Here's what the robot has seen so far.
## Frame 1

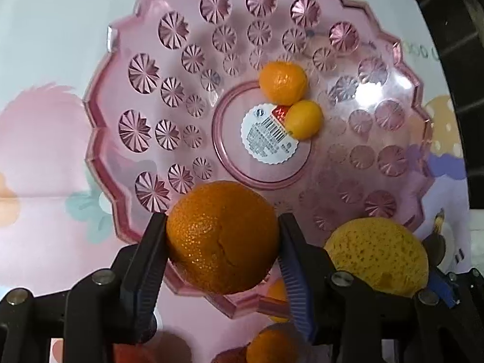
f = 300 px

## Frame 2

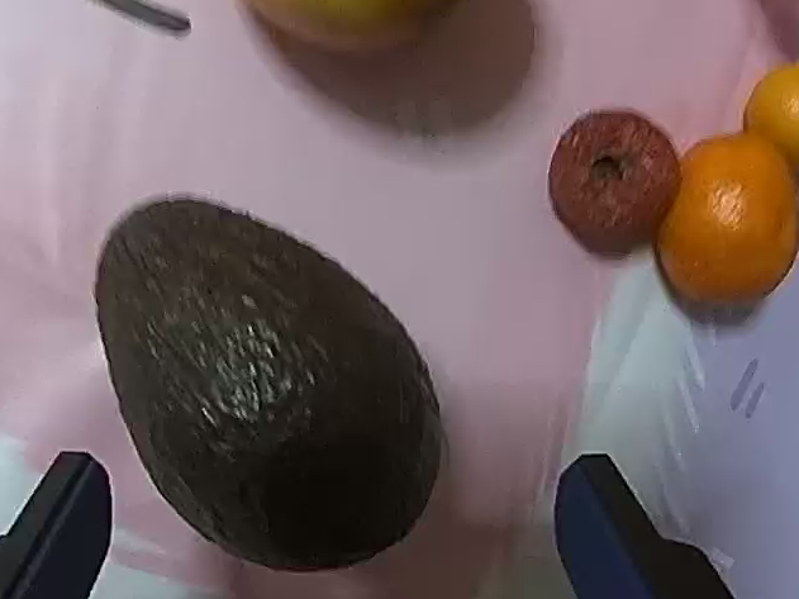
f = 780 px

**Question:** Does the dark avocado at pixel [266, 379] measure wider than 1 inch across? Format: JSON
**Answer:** {"result": true}

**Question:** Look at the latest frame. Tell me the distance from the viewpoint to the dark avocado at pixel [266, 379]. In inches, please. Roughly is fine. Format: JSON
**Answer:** {"result_in": 5}

